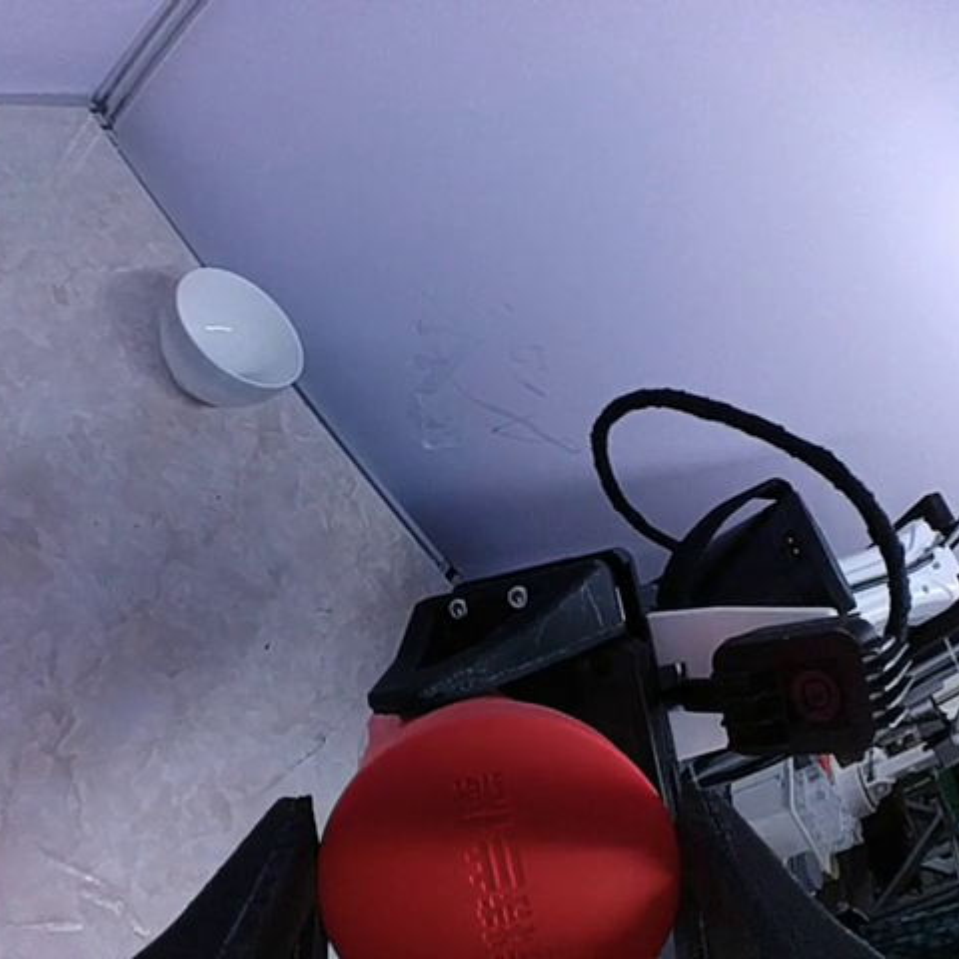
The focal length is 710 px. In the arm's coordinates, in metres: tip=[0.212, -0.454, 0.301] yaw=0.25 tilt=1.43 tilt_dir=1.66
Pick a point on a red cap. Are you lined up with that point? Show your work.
Red cap: pixel (500, 834)
Spot straight below the gripper: (496, 830)
Error right in the image ≈ -0.006 m
Error up in the image ≈ -0.005 m
Image right, in the arm's axes = (cos(yaw), sin(yaw)) = (cos(0.25), sin(0.25)) = (0.969, 0.247)
Image up, in the arm's axes = (-sin(yaw), cos(yaw)) = (-0.247, 0.969)
Move = error right × image right + error up × image up = -0.006 × (0.969, 0.247) + (-0.005) × (-0.247, 0.969) = (-0.005, -0.006) m
Target = tip + move = (0.212, -0.454) + (-0.005, -0.006) = (0.207, -0.460) m
Distance to move = √((-0.005)² + (-0.006)²) = 0.008 m
Lined up (within 0.02 m)? 0.008 < 0.02, so yes
